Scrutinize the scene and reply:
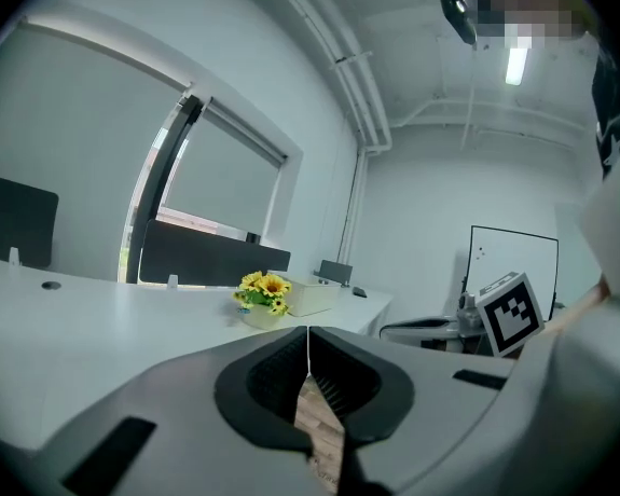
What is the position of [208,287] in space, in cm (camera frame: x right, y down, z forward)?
(-46.2, 18.0, 65.9)

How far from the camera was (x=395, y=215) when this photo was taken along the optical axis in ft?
6.628

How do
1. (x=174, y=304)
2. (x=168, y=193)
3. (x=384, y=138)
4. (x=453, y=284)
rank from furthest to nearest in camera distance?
(x=384, y=138) > (x=453, y=284) > (x=168, y=193) > (x=174, y=304)

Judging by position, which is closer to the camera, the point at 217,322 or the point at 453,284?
the point at 217,322

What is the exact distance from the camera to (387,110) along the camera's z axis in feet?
6.169

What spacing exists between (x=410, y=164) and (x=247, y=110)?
2214 mm

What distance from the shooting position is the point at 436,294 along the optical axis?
1658mm

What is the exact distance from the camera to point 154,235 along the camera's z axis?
1.448 feet

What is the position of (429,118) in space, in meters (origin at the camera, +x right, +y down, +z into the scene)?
(1.696, -1.831, 1.636)

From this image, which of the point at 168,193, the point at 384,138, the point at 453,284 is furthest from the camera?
the point at 384,138

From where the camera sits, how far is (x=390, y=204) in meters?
2.065

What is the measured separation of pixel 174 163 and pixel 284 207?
734 millimetres

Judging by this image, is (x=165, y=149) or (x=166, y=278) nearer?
(x=166, y=278)

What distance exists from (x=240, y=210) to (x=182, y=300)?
0.695 meters

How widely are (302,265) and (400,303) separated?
140.6 centimetres

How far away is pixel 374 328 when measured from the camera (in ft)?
6.344

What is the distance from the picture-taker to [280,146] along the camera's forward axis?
3.542ft

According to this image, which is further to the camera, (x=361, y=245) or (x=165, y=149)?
(x=361, y=245)

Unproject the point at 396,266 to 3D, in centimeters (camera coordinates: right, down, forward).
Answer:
(109.6, 23.9, 193.4)

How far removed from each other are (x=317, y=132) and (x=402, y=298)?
2051mm

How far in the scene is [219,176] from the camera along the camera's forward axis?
84.2cm

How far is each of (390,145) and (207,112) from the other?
215.7 centimetres

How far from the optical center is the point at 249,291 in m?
0.439
